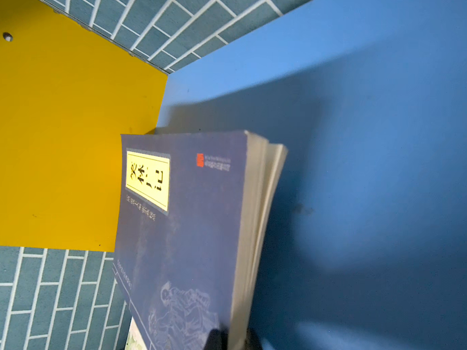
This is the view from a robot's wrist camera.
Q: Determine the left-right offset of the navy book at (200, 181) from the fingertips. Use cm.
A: left 1.2cm
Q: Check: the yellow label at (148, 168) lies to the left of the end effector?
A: yes
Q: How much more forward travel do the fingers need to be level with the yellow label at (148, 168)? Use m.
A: ~0.104m
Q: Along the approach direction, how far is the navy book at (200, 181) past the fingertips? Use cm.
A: ~3.9cm
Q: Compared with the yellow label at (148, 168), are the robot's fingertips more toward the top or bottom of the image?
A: bottom
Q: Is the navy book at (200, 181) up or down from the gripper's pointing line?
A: up
